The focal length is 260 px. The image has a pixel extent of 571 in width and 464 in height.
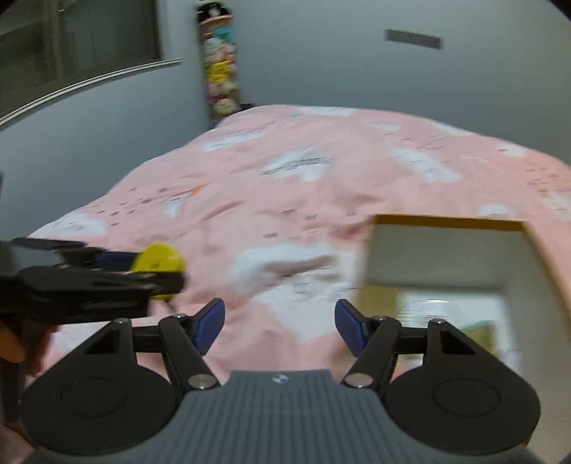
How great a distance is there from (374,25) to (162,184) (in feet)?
6.197

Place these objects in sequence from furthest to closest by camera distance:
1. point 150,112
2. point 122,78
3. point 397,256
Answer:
1. point 150,112
2. point 122,78
3. point 397,256

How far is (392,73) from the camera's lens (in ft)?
5.205

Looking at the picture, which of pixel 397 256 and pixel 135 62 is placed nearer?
pixel 397 256

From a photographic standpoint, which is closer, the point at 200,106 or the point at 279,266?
the point at 279,266

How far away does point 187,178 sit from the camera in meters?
0.651

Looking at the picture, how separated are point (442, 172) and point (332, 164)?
13.12 inches

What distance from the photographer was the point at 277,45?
1.701m

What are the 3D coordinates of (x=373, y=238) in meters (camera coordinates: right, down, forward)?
(0.118, -0.002, 0.327)

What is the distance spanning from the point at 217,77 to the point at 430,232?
2.123 meters

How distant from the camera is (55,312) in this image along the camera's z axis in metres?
0.096

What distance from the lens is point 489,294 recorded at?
0.287 meters

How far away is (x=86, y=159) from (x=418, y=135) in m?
1.611

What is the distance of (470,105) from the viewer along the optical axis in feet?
4.836

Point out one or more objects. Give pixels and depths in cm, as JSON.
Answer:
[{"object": "box", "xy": [445, 221], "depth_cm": 28.0}]

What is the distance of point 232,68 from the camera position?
1827 millimetres

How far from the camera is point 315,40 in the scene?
1601 mm

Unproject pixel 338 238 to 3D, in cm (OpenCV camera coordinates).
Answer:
(9.0, -0.2, 40.8)
